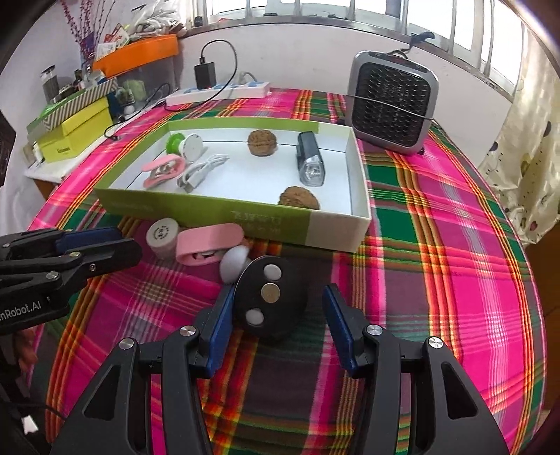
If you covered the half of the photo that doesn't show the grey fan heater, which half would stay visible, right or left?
right
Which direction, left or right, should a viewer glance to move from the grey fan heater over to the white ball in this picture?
left
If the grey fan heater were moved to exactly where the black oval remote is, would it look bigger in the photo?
yes
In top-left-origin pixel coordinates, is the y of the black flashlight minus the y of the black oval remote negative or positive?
negative
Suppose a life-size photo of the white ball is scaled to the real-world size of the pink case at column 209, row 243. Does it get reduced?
no
